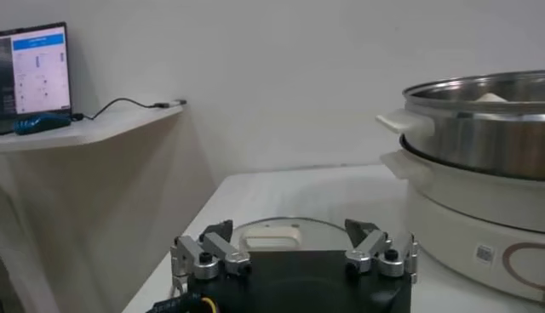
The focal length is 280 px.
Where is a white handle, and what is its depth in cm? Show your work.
Position in the image: (404, 122)
Edge pixels: (375, 119), (433, 123)
Apparent size = √((433 − 375)² + (123 − 119)²) = 58 px
True size ≈ 7.6 cm
Depth = focal length × true size ÷ apparent size = 280 × 7.6 ÷ 58 = 36.7 cm
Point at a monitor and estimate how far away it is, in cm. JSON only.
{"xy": [35, 82], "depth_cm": 75.1}
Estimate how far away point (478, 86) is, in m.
0.460
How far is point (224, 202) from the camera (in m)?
0.635
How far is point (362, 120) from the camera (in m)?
0.709
